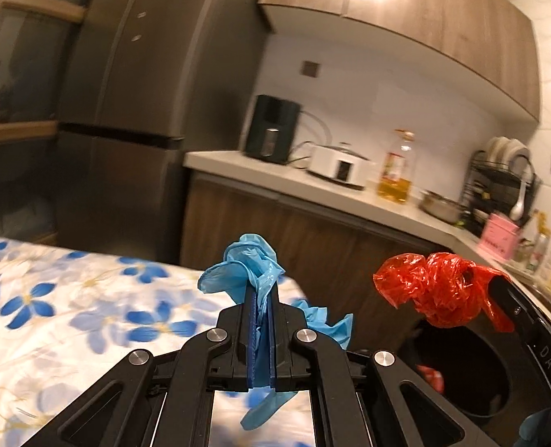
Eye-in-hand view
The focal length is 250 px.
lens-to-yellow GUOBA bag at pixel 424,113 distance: Yellow GUOBA bag not visible.
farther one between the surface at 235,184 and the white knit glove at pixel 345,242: No white knit glove in this image.
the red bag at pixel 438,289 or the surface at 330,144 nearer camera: The red bag at pixel 438,289.
